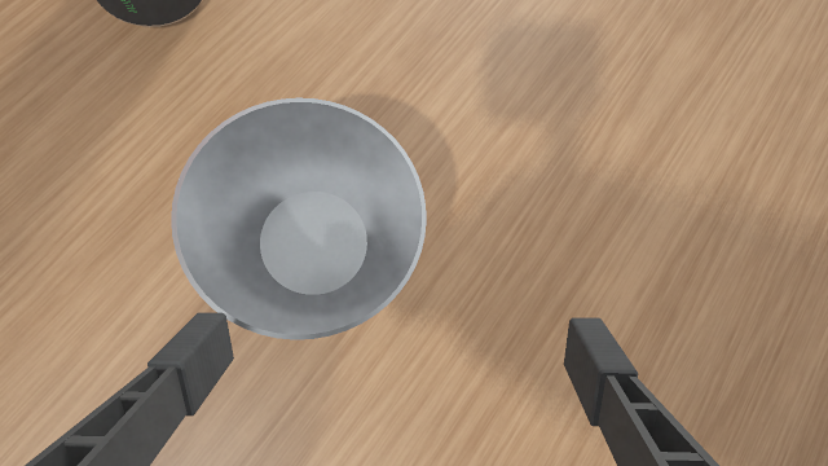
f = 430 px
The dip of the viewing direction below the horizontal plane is 76°.
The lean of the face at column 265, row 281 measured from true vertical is 19°.
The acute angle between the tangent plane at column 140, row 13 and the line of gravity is 0°.
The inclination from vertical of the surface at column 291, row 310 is 16°.
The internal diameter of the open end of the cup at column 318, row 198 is 79 millimetres.
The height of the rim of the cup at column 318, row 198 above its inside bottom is 60 millimetres.
